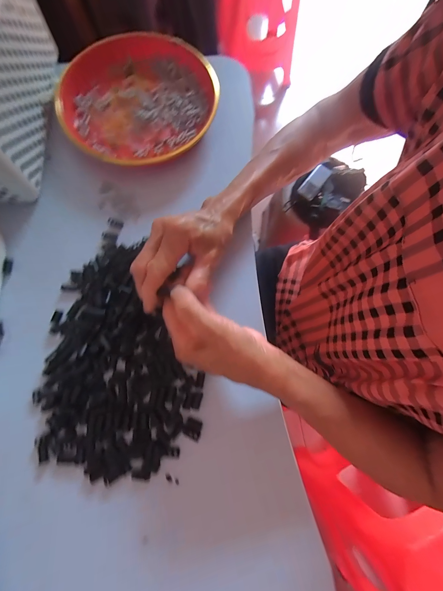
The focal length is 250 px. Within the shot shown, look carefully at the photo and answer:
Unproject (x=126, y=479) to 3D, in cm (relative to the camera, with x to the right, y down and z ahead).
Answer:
(-9.6, 18.5, 25.1)

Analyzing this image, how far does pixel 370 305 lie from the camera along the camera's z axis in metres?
0.220

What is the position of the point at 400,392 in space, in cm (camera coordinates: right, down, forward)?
(14.5, 7.8, 20.1)

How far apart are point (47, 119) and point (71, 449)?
438 mm

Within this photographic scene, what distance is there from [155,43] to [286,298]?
1.464ft

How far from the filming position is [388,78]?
0.763ft

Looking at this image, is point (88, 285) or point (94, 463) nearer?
point (94, 463)

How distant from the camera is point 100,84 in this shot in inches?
15.01

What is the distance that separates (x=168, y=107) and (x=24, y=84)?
0.597 ft

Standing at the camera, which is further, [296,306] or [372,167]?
[372,167]

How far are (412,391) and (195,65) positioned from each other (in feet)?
1.592

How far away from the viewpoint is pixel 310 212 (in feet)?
2.503

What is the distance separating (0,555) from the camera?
24.1cm

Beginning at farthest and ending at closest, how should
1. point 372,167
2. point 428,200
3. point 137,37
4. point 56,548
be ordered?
point 372,167, point 137,37, point 56,548, point 428,200

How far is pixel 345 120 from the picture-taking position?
11.93 inches

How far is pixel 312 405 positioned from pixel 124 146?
407 millimetres

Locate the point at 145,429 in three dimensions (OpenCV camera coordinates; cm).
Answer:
(-8.1, 14.3, 26.6)

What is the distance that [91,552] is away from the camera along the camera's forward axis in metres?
0.250

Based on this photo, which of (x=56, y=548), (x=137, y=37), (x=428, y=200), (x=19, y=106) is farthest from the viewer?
(x=137, y=37)

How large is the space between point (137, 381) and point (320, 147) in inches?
14.88

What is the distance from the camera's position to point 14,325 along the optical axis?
0.989ft

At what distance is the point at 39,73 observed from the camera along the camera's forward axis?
0.351m

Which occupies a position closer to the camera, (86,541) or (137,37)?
(86,541)
